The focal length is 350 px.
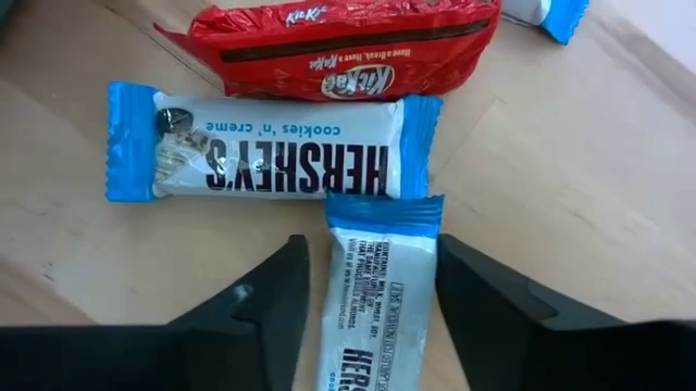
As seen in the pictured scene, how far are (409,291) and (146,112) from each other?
0.09 metres

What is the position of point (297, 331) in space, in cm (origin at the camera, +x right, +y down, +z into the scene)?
(-1.2, 3.3, 8.4)

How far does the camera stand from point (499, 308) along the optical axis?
7.0 centimetres

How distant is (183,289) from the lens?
0.11 m

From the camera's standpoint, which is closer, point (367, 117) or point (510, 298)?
point (510, 298)

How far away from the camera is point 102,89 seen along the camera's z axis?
104mm

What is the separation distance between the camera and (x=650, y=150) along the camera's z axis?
0.11 m

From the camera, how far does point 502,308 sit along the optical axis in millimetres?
68

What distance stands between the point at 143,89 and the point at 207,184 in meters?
0.03

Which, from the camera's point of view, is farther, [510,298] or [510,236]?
[510,236]

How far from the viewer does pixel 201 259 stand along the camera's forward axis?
0.349ft

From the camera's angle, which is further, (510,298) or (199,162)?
(199,162)

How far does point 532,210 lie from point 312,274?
70mm

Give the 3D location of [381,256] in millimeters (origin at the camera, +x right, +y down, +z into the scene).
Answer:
(9, 17, 94)

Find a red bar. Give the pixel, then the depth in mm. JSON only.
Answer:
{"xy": [338, 49], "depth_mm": 82}

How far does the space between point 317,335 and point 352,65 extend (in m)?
0.08

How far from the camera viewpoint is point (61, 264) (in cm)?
10.6

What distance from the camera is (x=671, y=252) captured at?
0.11m
